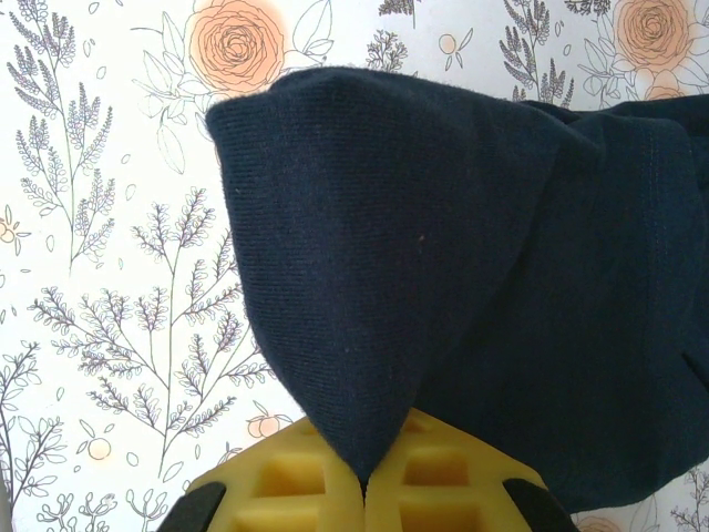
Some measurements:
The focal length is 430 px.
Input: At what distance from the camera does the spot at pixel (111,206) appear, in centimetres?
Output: 17.2 cm
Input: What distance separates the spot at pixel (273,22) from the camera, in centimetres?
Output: 17.7 cm
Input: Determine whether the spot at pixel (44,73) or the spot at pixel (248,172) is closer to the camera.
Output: the spot at pixel (248,172)
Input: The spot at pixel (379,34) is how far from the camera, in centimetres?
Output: 18.4 cm
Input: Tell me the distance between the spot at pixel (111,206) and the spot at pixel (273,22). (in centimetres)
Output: 10.0 cm
